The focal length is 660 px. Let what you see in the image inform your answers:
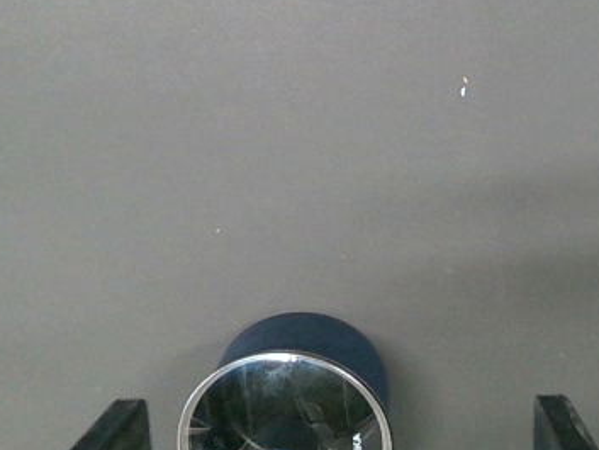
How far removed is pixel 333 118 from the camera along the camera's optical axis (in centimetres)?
53.6

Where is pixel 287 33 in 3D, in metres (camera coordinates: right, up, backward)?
(-0.009, 0.152, -0.521)

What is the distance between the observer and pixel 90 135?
572 millimetres

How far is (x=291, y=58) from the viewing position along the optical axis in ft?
1.727

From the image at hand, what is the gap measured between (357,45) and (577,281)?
0.274 meters

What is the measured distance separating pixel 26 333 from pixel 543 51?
1.701 feet

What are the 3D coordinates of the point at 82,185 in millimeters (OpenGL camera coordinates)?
(-183, 34, -587)

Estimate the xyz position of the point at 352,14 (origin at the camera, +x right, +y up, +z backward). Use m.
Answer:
(0.041, 0.165, -0.508)

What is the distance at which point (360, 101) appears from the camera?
1.732ft

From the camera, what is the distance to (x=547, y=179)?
20.61 inches

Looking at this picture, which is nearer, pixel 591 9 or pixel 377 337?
pixel 591 9

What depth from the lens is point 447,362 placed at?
587mm

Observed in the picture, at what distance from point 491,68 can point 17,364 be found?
19.81 inches

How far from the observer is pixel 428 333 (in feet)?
1.907

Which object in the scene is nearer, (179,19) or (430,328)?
(179,19)

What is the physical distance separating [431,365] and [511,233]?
0.142 meters

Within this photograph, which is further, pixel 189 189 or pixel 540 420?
pixel 189 189

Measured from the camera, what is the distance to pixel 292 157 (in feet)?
1.807

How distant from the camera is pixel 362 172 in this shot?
546 millimetres

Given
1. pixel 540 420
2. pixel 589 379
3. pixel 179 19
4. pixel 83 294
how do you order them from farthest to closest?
pixel 83 294 → pixel 589 379 → pixel 179 19 → pixel 540 420

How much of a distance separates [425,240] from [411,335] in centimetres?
9.0

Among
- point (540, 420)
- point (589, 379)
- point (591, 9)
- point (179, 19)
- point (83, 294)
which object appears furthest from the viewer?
point (83, 294)

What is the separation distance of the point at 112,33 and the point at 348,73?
0.192m
